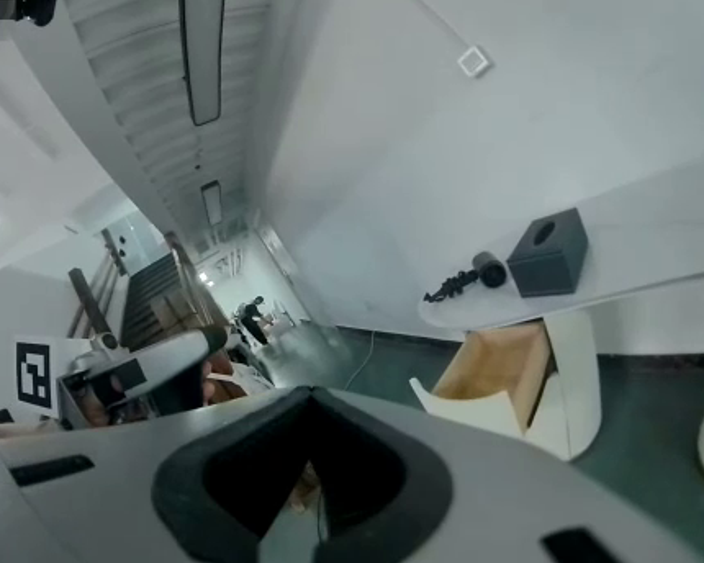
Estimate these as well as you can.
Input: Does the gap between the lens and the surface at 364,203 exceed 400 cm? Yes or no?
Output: no
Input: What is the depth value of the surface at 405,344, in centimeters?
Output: ~214.6 cm
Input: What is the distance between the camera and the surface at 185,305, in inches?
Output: ~36.8 in
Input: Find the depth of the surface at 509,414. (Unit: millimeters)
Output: ~389 mm
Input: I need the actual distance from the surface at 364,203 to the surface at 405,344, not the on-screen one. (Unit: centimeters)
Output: ~126.5 cm
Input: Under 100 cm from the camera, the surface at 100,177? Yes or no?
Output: no
